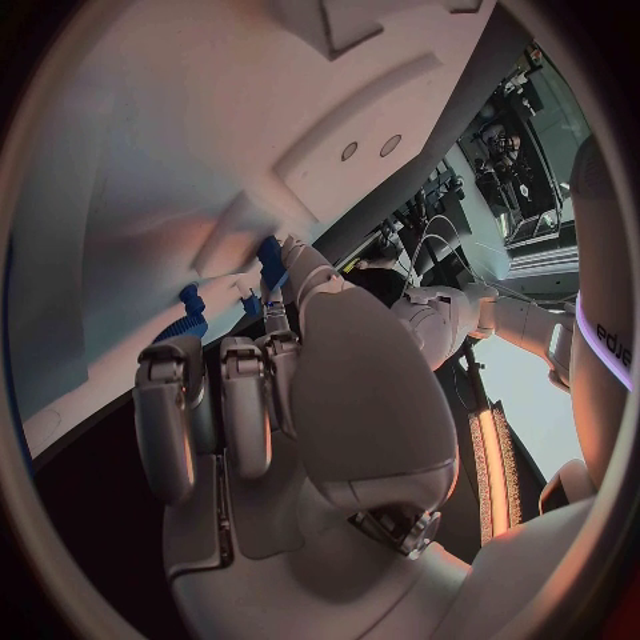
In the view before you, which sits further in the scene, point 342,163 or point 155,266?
point 342,163

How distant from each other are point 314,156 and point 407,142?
0.371 feet

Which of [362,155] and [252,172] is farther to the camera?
[362,155]

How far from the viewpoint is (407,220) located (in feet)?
2.195

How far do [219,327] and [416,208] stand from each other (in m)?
0.784

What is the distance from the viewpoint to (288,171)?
8.0 centimetres

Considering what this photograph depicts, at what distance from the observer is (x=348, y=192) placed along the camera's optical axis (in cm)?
15.2

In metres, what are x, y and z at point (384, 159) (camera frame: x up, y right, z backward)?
(0.115, 0.062, -0.129)

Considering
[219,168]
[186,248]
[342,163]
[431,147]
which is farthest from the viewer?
[431,147]

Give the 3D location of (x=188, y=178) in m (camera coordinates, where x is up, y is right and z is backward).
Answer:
(0.041, -0.046, -0.048)

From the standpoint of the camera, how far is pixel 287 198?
10.8 centimetres

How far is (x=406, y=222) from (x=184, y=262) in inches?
31.88

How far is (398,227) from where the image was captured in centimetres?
116.7

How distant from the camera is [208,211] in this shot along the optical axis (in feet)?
0.230

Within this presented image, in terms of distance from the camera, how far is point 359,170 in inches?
4.80

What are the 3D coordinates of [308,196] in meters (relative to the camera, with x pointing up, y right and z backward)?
(0.068, -0.004, -0.112)

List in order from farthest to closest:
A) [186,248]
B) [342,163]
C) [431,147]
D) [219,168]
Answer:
[431,147] > [342,163] > [186,248] > [219,168]

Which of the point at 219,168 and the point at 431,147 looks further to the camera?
the point at 431,147

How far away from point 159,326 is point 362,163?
0.609 ft

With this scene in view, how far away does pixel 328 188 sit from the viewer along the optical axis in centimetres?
12.1

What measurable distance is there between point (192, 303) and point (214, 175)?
0.249 ft

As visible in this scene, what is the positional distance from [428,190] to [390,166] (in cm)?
131.2

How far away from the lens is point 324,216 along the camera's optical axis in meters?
0.165
